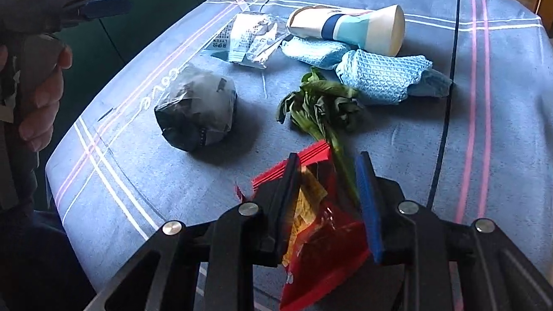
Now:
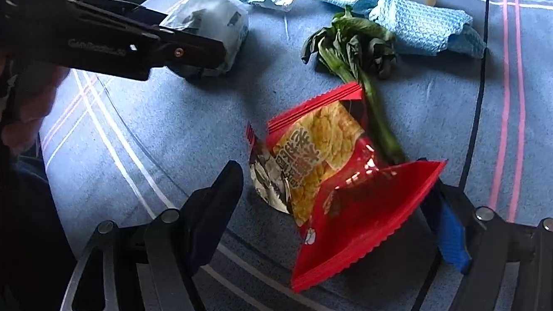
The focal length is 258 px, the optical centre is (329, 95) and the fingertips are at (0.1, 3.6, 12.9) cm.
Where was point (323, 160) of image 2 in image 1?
[298, 215]
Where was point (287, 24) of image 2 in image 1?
[265, 80]
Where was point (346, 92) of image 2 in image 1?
[316, 151]
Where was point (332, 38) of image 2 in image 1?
[301, 100]
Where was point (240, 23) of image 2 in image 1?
[227, 88]
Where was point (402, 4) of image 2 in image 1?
[363, 59]
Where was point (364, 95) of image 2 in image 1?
[331, 153]
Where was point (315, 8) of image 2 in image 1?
[289, 64]
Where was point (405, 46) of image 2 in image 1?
[369, 99]
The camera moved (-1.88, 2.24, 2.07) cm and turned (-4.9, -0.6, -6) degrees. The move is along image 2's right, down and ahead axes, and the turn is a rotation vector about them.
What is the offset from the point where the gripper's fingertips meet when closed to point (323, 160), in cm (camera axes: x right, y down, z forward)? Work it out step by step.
Match in image 1: (298, 215)
Lens distortion: too large to triangulate
Estimated depth ≈ 10.9 cm
Right of the camera = (x − centre x) × depth ÷ focal length = (323 − 329) × 10.9 ÷ 258 = -0.3 cm
Down from the camera = (y − centre y) × depth ÷ focal length = (160 − 95) × 10.9 ÷ 258 = 2.7 cm
From the fingertips = (right, down, depth) − fingertips = (-0.3, 2.7, 10.9) − (0.1, 3.6, 12.9) = (-0.4, -0.9, -2.0) cm
Between the fingers? maybe
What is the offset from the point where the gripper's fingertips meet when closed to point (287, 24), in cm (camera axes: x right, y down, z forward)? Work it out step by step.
Match in image 1: (265, 80)
Lens distortion: too large to triangulate
Estimated depth ≈ 21.5 cm
Right of the camera ≈ -3.6 cm
Down from the camera ≈ -6.2 cm
From the fingertips = (right, down, depth) − fingertips = (-3.6, -6.2, 21.5) − (0.1, 3.6, 12.9) = (-3.7, -9.8, 8.6) cm
Between the fingers? no
